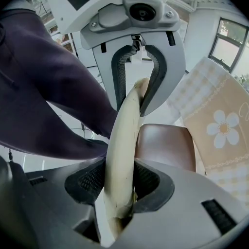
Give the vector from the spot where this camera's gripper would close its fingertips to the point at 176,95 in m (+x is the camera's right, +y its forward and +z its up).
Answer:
(0.415, 0.371, 0.271)

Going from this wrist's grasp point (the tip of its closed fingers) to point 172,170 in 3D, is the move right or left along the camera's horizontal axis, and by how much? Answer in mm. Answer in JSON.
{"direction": "right", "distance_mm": 63}

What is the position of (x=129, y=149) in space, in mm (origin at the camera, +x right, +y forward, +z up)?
(6, 88, -31)

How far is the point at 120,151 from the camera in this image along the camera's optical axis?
0.278 feet

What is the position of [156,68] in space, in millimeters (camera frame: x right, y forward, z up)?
(42, 77, 72)

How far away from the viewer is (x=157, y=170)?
0.066m

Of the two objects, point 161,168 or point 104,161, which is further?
point 104,161

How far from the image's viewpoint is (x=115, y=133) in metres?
0.095

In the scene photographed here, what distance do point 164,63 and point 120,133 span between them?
3.84 inches

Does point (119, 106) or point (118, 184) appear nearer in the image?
point (118, 184)

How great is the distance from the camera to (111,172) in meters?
0.074

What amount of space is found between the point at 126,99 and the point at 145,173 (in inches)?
4.20

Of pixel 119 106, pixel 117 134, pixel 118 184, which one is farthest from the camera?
pixel 119 106

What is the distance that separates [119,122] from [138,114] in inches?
1.44

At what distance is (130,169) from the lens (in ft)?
0.260

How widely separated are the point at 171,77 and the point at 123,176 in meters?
0.126

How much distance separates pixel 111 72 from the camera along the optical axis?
0.083 meters

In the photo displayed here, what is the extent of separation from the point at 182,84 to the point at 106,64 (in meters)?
0.563

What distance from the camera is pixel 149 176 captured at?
2.65 inches

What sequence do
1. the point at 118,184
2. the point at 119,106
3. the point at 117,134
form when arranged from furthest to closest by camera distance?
1. the point at 119,106
2. the point at 117,134
3. the point at 118,184

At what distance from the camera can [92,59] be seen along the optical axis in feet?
5.589

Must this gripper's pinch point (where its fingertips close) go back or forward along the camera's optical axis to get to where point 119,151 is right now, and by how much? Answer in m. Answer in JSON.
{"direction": "back", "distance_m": 0.022}

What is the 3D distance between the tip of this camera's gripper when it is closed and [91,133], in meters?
0.848

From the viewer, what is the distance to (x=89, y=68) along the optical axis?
1.878m

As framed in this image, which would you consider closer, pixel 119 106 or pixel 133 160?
pixel 133 160

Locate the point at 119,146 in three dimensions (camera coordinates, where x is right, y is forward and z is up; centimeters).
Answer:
(-0.6, 8.7, -2.7)

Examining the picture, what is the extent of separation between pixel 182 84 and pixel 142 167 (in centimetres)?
58.8
